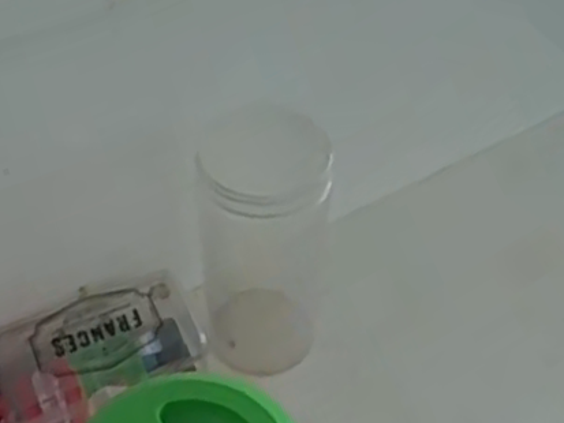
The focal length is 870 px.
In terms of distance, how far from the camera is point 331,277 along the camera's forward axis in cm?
72.7

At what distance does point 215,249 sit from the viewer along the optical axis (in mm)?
603

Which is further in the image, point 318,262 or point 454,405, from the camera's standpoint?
point 318,262

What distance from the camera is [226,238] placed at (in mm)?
592

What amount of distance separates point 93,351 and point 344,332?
203 millimetres

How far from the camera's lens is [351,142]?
65.4 centimetres

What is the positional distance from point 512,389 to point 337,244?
0.611ft

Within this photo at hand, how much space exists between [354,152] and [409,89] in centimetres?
6.3

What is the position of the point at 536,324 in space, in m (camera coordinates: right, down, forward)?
(0.206, 0.091, 0.700)

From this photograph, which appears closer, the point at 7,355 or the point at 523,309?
the point at 7,355

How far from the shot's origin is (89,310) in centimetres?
63.0

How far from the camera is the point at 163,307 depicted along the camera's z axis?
0.64 m

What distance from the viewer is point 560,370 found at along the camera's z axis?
0.68 m

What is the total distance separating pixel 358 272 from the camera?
73.0cm

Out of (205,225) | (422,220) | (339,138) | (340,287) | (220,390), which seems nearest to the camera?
(220,390)

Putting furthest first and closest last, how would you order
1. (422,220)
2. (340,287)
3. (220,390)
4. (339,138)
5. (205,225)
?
(422,220)
(340,287)
(339,138)
(205,225)
(220,390)

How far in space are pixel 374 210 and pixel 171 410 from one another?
0.35m

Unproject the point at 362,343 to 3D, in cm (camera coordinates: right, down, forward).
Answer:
(6.5, 10.5, 69.5)

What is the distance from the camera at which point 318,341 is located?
0.70m

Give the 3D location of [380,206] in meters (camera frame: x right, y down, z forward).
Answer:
(0.091, -0.004, 0.798)

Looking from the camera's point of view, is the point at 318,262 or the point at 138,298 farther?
the point at 318,262

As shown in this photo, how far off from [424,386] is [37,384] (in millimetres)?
292

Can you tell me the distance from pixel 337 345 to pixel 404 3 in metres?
0.27
